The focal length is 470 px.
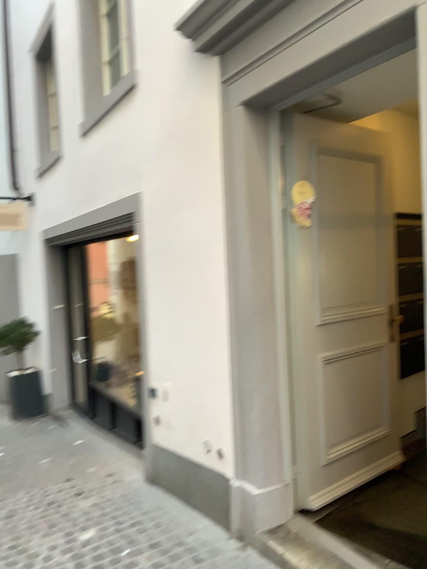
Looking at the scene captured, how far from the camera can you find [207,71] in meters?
2.76

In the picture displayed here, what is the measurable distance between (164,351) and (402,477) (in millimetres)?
1834

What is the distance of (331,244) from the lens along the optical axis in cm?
286

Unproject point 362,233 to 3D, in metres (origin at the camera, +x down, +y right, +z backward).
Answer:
(-0.29, 0.97, -3.06)

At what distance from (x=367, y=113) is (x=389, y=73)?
2.01ft

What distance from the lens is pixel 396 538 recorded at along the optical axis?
251 cm

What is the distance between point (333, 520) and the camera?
2684mm

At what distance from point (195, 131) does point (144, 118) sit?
785mm

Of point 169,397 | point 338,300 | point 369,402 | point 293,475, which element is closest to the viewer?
point 293,475

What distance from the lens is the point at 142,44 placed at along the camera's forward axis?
3445 mm

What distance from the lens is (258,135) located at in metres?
2.53

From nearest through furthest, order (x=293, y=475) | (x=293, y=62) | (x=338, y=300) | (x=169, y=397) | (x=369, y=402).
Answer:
(x=293, y=62) → (x=293, y=475) → (x=338, y=300) → (x=369, y=402) → (x=169, y=397)

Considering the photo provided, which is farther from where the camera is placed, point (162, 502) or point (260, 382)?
point (162, 502)

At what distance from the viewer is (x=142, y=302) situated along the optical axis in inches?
146

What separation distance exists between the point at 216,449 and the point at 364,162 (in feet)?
6.73

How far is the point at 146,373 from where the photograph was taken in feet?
12.4

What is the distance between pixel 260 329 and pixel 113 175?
229 centimetres

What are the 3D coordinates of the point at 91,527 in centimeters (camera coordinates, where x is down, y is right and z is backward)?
(158, -77, -301)

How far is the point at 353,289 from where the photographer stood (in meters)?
3.00

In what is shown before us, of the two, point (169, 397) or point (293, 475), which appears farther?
point (169, 397)

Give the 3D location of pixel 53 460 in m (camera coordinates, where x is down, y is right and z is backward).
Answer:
(1.72, -1.51, -4.48)

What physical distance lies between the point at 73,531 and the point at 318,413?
1.71 meters

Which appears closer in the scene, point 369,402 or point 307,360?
point 307,360
